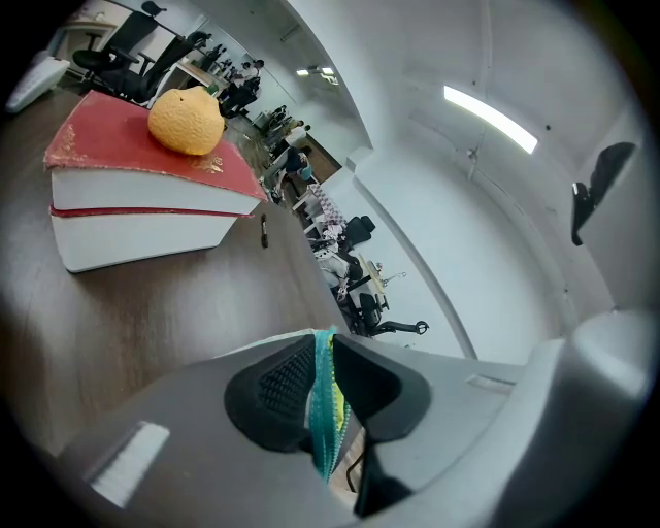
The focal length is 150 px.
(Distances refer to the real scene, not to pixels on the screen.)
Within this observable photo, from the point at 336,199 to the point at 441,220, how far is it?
2.07m

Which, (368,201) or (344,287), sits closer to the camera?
(344,287)

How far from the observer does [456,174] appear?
2009 millimetres

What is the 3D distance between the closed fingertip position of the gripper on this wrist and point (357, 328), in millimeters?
2208

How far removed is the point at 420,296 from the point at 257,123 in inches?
272.91

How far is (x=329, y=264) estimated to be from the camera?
5.471 ft

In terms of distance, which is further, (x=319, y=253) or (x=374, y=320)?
(x=374, y=320)

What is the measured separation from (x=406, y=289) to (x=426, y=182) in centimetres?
191.0

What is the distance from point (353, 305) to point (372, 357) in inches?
94.32

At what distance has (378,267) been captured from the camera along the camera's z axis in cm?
222.0

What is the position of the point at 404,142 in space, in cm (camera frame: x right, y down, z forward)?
(164.0, -246.0, 253.7)

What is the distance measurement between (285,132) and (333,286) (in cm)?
478.8

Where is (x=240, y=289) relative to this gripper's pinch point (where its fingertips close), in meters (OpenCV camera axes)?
(-0.167, -0.001, 0.158)

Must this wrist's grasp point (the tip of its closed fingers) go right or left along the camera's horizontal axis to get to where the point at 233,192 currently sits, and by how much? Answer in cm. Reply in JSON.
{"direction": "left", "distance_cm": 13.5}

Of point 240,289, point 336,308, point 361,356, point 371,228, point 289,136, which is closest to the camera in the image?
point 361,356

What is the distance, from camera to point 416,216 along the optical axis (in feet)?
7.57

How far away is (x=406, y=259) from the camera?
2.37 meters

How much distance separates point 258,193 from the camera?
22.8 cm

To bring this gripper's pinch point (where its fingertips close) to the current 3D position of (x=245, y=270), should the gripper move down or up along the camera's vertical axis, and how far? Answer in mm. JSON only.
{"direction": "up", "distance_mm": 34}

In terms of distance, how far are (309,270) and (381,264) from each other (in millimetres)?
2177

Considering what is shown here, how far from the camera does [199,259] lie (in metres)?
0.22

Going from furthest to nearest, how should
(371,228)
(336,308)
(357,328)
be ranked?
1. (371,228)
2. (357,328)
3. (336,308)

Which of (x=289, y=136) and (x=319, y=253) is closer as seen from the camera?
(x=319, y=253)

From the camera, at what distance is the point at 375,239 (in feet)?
8.82

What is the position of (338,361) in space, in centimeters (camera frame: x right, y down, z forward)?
(0.9, 6.8, 9.5)

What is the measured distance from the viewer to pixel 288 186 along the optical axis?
3.70 m

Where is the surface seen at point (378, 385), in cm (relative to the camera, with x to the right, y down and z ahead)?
(2.6, 6.0, 6.1)
